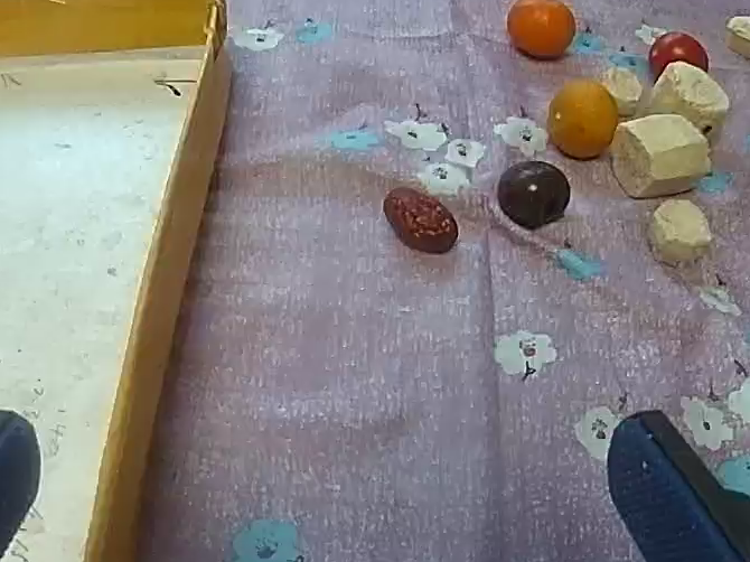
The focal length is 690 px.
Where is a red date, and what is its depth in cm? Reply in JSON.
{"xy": [419, 221], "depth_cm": 24.5}
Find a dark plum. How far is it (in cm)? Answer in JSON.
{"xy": [534, 193], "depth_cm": 24.6}
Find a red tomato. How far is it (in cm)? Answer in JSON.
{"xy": [676, 53], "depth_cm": 30.4}
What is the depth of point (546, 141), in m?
0.291
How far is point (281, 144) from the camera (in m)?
0.291
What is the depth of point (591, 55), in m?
0.339
